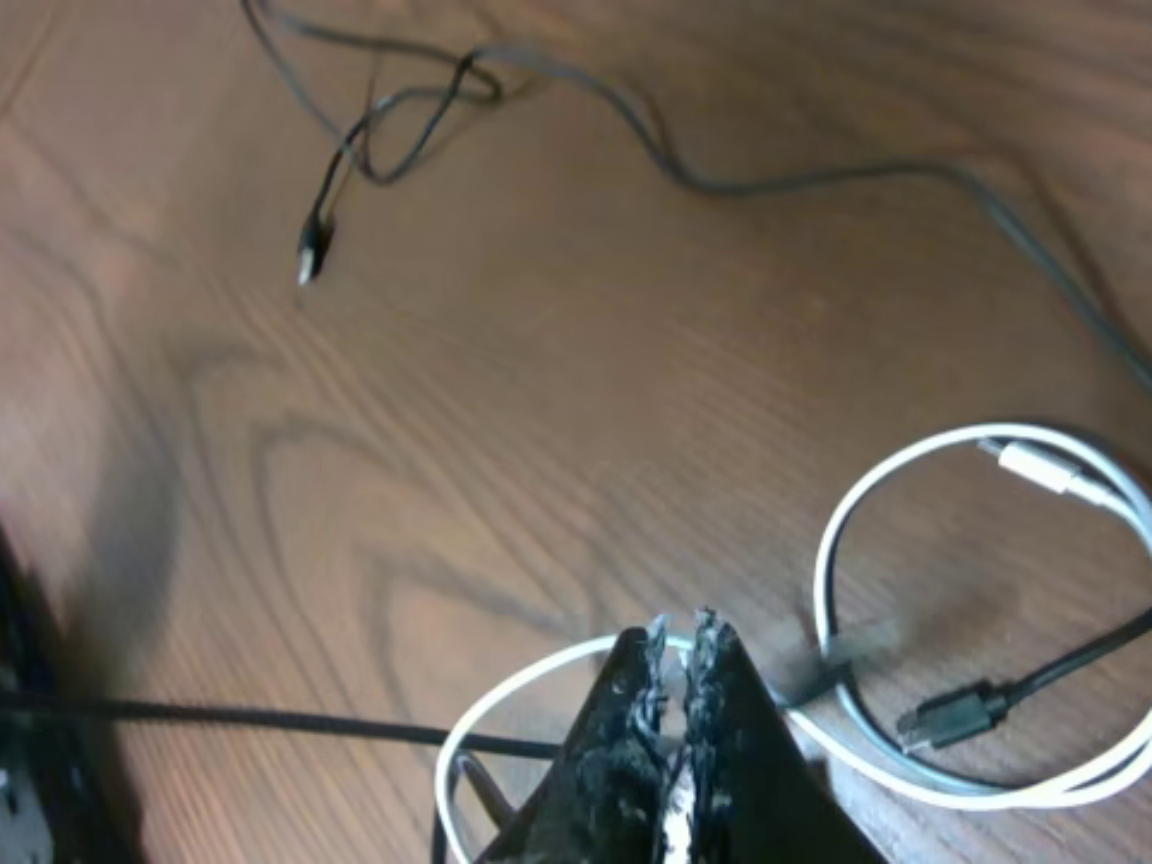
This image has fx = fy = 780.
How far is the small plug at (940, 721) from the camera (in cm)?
18.4
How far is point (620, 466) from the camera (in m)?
0.26
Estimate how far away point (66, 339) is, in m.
0.50
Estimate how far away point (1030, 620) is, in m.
0.18
